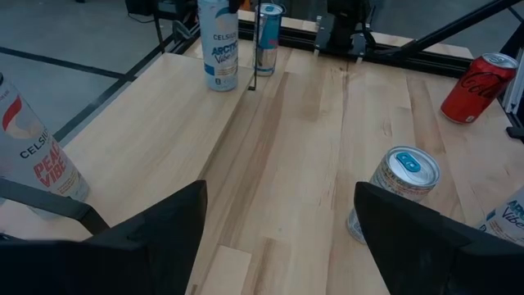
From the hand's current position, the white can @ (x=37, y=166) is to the left.
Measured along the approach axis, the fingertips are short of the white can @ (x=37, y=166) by 5.0 in.
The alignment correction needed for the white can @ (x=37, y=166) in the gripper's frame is 8.7 in to the left and 1.6 in down.
